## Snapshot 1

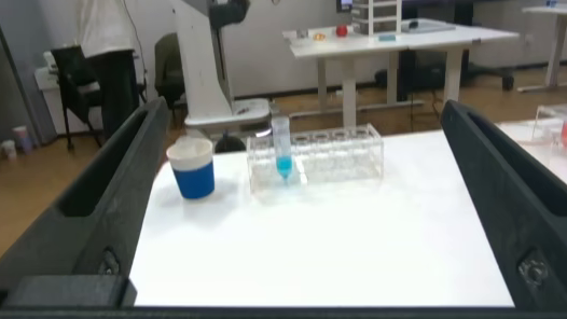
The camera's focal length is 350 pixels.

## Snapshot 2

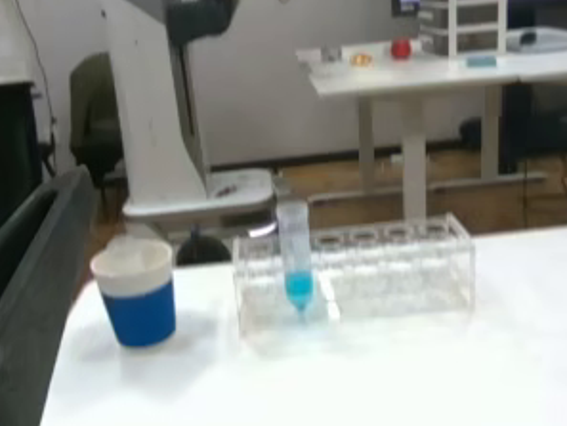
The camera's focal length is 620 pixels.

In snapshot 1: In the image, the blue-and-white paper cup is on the left.
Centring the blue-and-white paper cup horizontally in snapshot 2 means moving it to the right.
